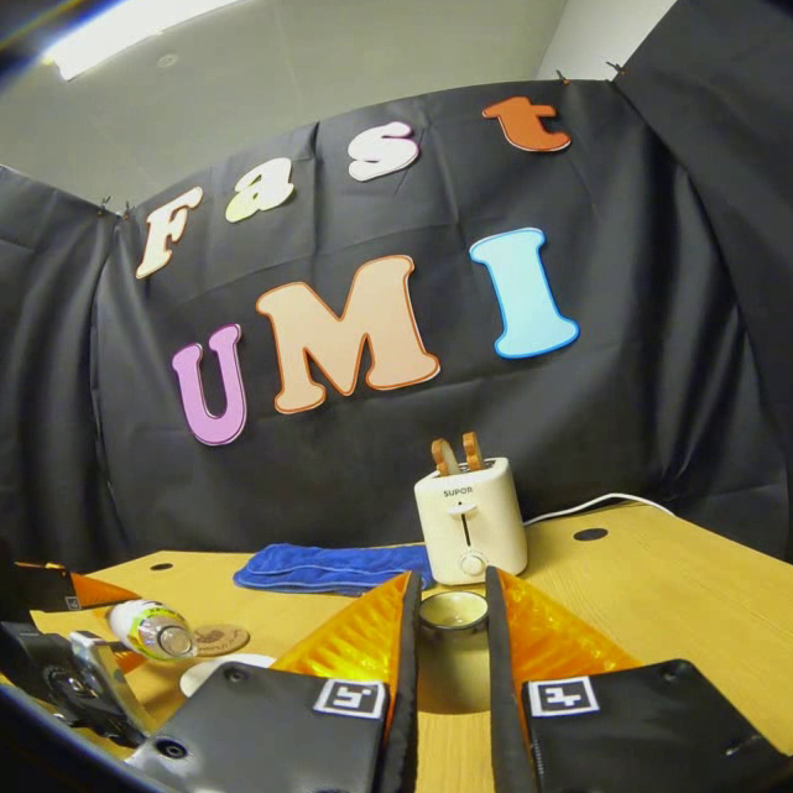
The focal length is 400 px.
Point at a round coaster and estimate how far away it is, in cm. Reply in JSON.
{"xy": [220, 637], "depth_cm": 34.6}
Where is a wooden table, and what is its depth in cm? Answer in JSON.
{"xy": [713, 615], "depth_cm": 25.7}
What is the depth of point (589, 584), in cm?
41.8
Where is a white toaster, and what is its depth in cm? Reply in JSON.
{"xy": [471, 522], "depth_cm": 48.5}
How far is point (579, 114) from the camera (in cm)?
86.6
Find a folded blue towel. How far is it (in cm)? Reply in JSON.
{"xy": [329, 565], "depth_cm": 55.7}
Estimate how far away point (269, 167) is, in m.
1.024
